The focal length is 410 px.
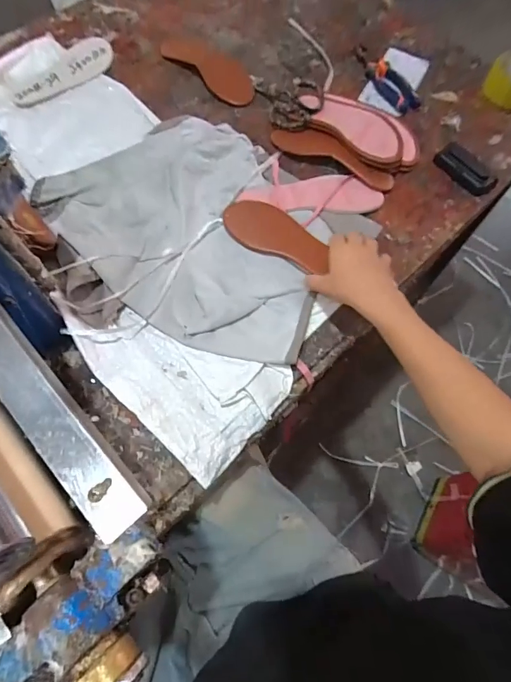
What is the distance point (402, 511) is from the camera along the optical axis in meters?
1.239

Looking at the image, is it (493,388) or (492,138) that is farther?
(492,138)

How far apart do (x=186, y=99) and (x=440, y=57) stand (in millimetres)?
527

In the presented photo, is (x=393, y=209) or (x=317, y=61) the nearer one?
(x=393, y=209)

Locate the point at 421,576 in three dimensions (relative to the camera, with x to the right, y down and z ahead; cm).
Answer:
(46.7, 66.2, 114.5)

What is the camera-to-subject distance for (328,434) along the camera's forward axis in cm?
130.6

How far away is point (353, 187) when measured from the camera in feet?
2.223

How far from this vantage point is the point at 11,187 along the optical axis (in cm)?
39.9

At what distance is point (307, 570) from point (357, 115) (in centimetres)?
72.7

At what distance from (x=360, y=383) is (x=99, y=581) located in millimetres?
1177

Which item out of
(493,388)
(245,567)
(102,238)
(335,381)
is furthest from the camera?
(335,381)

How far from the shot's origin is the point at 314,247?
2.015ft

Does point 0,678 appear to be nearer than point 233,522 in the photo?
Yes

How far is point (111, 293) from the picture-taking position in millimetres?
582

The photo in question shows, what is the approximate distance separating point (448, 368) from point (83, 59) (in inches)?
33.91

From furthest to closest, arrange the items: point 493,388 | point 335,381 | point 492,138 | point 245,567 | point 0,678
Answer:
1. point 335,381
2. point 492,138
3. point 245,567
4. point 493,388
5. point 0,678

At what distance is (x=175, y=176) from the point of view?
2.101ft

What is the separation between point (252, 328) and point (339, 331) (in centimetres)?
12.4

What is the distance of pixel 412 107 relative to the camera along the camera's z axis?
2.555ft

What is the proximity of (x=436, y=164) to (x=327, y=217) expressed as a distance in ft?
0.789

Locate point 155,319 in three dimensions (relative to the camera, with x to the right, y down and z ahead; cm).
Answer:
(-13.9, -3.0, 56.9)

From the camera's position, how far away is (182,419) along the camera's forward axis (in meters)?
0.515

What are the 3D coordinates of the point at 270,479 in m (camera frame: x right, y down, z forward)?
(0.023, 0.208, 0.610)
